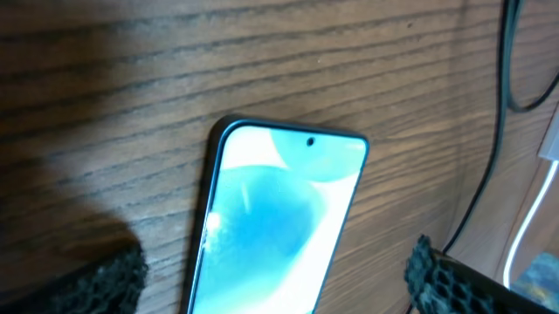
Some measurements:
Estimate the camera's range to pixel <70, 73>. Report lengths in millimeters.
I'd estimate 71 mm.
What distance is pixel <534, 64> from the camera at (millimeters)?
Pixel <534, 64> sits about 234 mm away.
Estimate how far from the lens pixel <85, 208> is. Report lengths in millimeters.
Roughly 84 mm.
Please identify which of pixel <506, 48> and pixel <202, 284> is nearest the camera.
Should be pixel <202, 284>.
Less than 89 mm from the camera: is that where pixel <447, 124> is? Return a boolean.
False
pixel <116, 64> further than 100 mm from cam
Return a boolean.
False
